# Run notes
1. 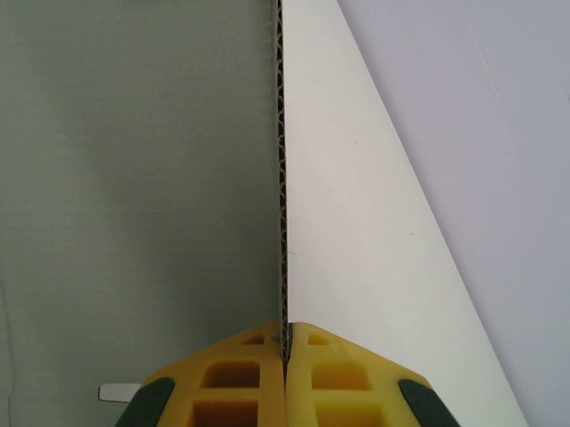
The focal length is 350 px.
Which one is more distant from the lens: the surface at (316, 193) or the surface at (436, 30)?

The surface at (436, 30).

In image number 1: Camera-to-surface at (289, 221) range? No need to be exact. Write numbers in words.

Two hundred seventy-five millimetres.

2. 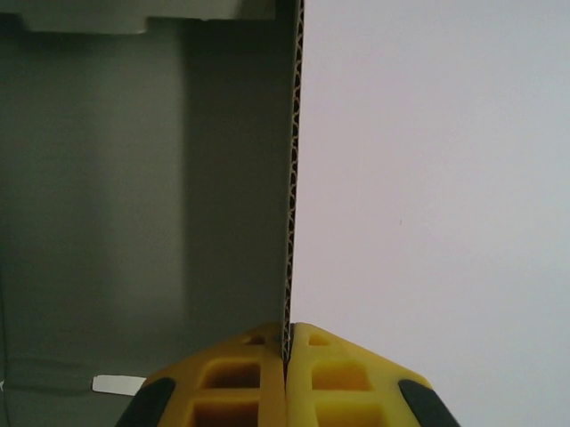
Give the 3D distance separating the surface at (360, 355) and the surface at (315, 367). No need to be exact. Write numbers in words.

Ten millimetres.

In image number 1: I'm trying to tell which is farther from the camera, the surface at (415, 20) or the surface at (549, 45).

The surface at (415, 20).

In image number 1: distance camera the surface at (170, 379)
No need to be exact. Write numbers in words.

Sixty-four millimetres.

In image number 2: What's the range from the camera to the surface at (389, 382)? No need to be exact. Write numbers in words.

Sixty-three millimetres.

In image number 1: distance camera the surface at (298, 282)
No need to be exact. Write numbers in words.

Two hundred sixty-six millimetres.

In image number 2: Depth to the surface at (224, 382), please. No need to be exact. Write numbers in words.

Seventy-two millimetres.

